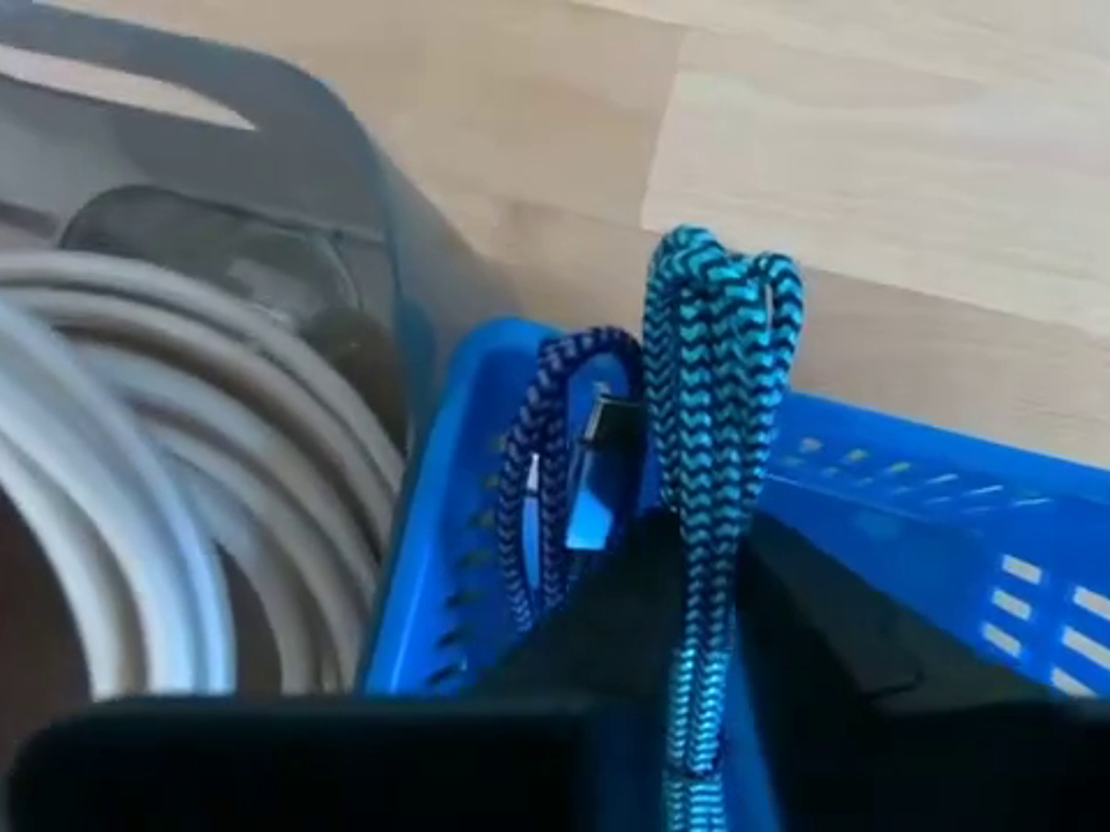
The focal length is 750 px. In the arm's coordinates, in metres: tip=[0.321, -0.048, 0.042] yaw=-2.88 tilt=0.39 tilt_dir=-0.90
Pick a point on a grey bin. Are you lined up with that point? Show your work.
Grey bin: at (239, 188)
Where the gripper would land: (712, 540)
Error right in the image: about -0.118 m
Error up in the image: about 0.072 m
Image right, in the arm's axes = (cos(yaw), sin(yaw)) = (cos(-2.88), sin(-2.88)) = (-0.966, -0.259)
Image up, in the arm's axes = (-sin(yaw), cos(yaw)) = (0.259, -0.966)
Move = error right * image right + error up * image up = -0.118 * (-0.966, -0.259) + 0.072 * (0.259, -0.966) = (0.133, -0.039) m
Goal = tip + move = (0.321, -0.048) + (0.133, -0.039) = (0.454, -0.087) m
Distance to move = sqrt(0.133^2 + (-0.039)^2) = 0.139 m
Lined up (within 0.02 m)? 0.139 >= 0.02, so no
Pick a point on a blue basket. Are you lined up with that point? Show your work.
Blue basket: at (974, 530)
Where the gripper would land: (712, 540)
Error right in the image: about 0.050 m
Error up in the image: about -0.005 m
Image right, in the arm's axes = (cos(yaw), sin(yaw)) = (cos(-2.88), sin(-2.88)) = (-0.966, -0.259)
Image up, in the arm's axes = (-sin(yaw), cos(yaw)) = (0.259, -0.966)
Move = error right * image right + error up * image up = 0.050 * (-0.966, -0.259) + (-0.005) * (0.259, -0.966) = (-0.050, -0.008) m
Goal = tip + move = (0.321, -0.048) + (-0.050, -0.008) = (0.271, -0.056) m
Distance to move = sqrt((-0.050)^2 + (-0.008)^2) = 0.051 m
Lined up (within 0.02 m)? 0.051 >= 0.02, so no
